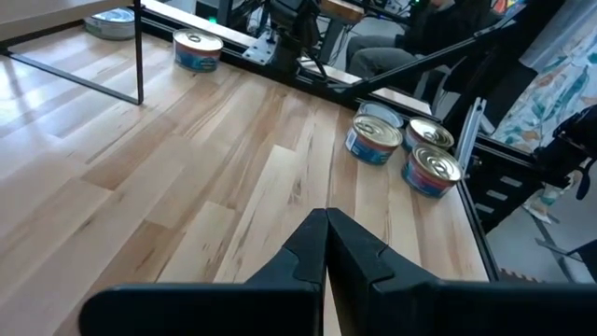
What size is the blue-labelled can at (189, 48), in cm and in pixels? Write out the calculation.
Physical span ≈ 7.9 cm
Edges: (173, 45), (219, 56)
Span in the image = √((219 - 173)² + (56 - 45)²) = 47 px
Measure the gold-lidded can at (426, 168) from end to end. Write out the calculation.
Physical span ≈ 7.7 cm
Edges: (408, 159), (455, 183)
Span in the image = √((455 - 408)² + (183 - 159)²) = 53 px
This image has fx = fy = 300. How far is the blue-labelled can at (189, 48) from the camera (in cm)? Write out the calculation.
Depth = focal length · physical span / span in the image = 300 · 7.9 / 47 = 50.4 cm
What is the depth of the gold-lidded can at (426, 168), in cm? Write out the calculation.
Depth = focal length · physical span / span in the image = 300 · 7.7 / 53 = 43.6 cm
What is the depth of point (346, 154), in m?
0.490
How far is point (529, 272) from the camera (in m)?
1.681
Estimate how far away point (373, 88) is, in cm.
59.2
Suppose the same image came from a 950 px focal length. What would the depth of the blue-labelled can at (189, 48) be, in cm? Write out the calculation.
Depth = focal length · physical span / span in the image = 950 · 7.9 / 47 = 159.7 cm
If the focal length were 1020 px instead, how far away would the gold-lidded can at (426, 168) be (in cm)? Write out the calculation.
Depth = focal length · physical span / span in the image = 1020 · 7.7 / 53 = 148.2 cm
